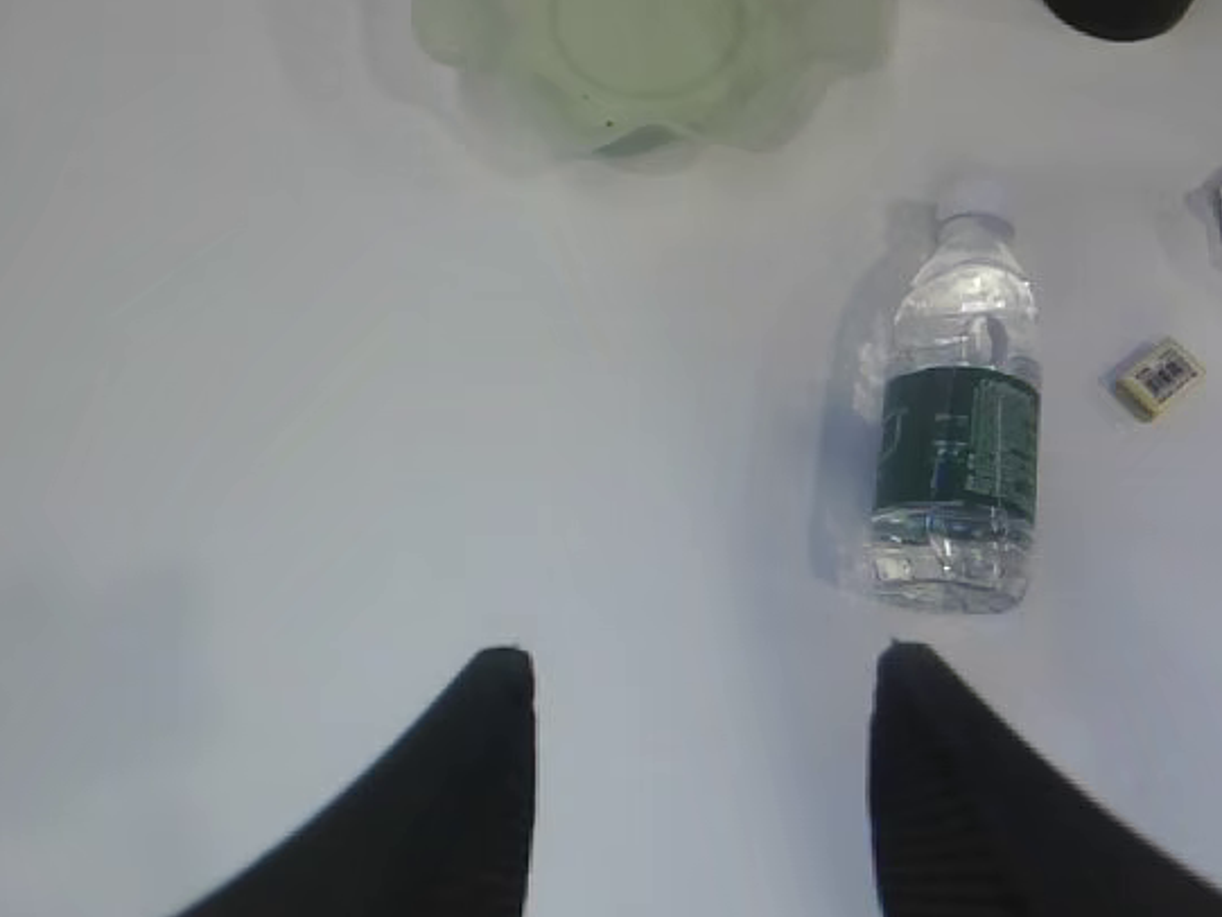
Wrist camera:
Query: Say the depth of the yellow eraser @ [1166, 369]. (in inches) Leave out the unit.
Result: 18.5
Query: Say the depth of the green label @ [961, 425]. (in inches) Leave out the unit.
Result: 16.1
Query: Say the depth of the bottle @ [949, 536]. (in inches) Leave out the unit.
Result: 15.8
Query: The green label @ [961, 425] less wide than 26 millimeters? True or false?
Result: False
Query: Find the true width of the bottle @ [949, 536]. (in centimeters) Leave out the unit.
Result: 5.6
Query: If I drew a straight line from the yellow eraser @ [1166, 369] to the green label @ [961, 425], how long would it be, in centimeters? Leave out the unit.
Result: 12.0
